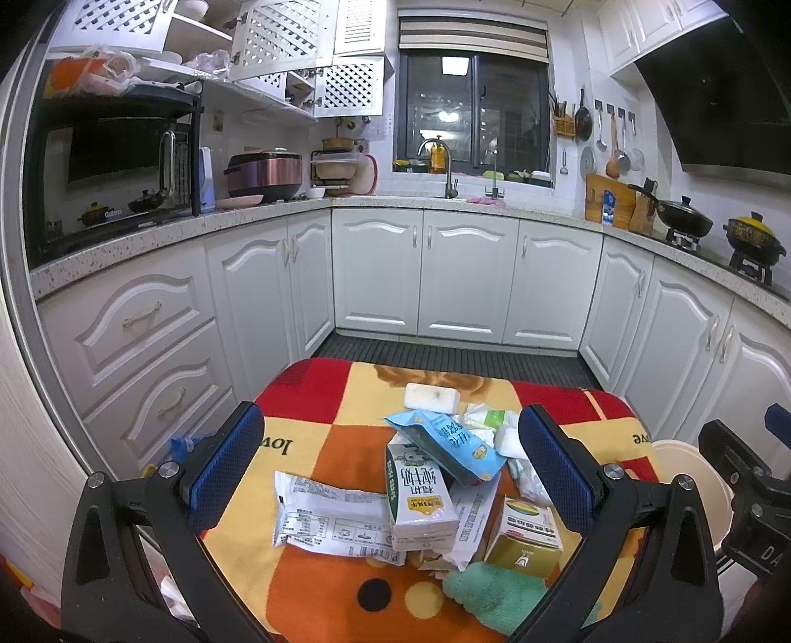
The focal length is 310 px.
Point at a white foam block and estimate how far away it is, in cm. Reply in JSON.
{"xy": [418, 396], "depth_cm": 32.1}
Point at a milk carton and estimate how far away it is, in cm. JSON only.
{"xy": [424, 521], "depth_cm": 18.5}
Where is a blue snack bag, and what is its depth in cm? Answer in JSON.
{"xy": [460, 452], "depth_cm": 27.1}
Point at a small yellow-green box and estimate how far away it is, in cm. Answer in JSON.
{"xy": [525, 543], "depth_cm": 14.7}
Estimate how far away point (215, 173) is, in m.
1.067
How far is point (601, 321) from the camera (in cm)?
123.3
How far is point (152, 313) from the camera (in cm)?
48.1
